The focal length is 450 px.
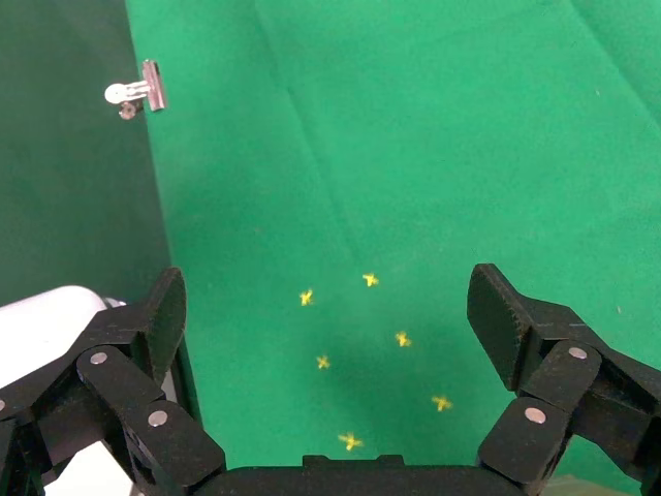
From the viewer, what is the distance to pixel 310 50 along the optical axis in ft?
1.596

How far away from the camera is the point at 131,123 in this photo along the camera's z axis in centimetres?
51.7

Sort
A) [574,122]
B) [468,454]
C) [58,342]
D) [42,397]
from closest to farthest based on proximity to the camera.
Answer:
[42,397], [468,454], [574,122], [58,342]

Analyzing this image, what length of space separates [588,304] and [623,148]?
151 mm

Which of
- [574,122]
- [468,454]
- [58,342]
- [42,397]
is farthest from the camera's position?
[58,342]

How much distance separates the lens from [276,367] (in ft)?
1.262

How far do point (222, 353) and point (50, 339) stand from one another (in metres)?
0.479

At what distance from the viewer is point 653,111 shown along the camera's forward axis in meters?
0.432

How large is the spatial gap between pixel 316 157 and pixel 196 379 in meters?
0.236

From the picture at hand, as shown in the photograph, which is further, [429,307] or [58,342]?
[58,342]

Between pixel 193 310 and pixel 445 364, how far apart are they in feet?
0.737

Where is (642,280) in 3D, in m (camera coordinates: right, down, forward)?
(0.256, 0.027, 0.386)

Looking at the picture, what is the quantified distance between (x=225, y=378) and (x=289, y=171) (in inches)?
8.02

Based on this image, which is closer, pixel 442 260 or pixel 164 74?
pixel 442 260

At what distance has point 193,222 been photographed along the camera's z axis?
431mm

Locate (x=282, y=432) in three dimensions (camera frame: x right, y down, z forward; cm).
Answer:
(-4.0, 15.2, 36.8)

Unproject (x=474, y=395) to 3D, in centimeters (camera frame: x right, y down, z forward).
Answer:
(11.5, 11.8, 36.8)

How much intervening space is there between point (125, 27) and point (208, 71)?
0.172 m

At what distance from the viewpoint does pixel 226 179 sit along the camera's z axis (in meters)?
0.443

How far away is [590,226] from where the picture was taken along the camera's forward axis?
15.87 inches

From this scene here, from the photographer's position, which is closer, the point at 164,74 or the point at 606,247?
the point at 606,247

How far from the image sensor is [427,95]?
45.6 cm

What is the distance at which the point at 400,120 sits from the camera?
0.449 metres
